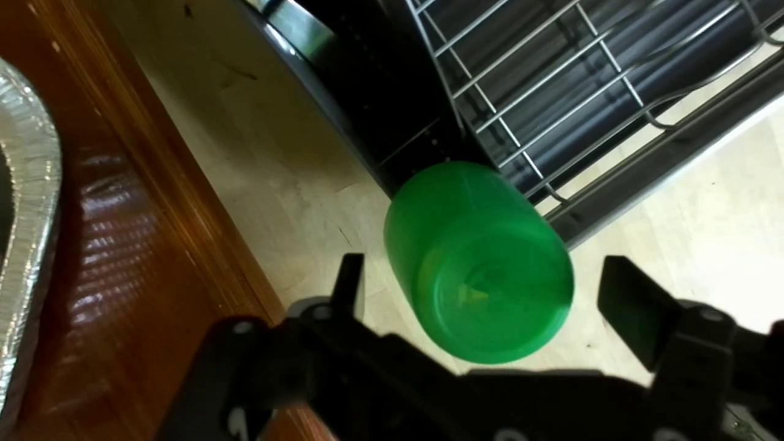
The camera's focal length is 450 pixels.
Side to side, the width of the light green cup @ (x=478, y=255) is about 5.6 cm.
From the viewpoint of this photo, the light green cup @ (x=478, y=255) is 15.2 cm away.
